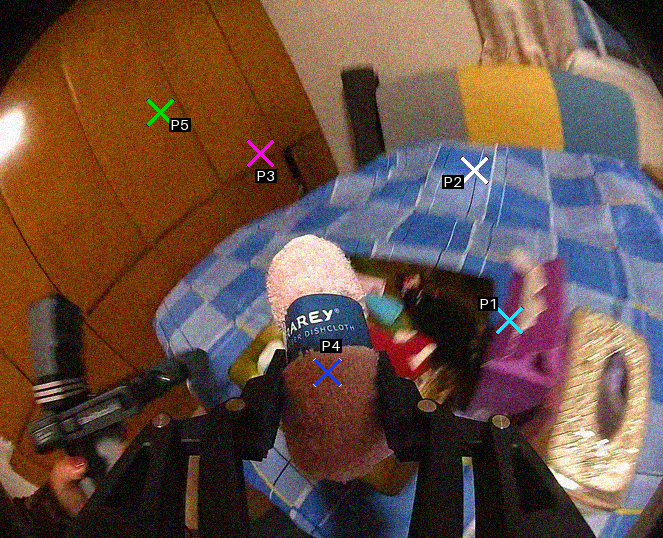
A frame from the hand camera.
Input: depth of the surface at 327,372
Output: Approximately 9.0 cm.
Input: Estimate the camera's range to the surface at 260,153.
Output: Roughly 105.2 cm.
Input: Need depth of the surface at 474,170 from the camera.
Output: 53.7 cm.
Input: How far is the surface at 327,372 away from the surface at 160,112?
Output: 109.0 cm or so.
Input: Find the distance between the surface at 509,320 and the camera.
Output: 15.0 cm.
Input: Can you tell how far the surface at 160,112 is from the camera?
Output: That's 62.9 cm.
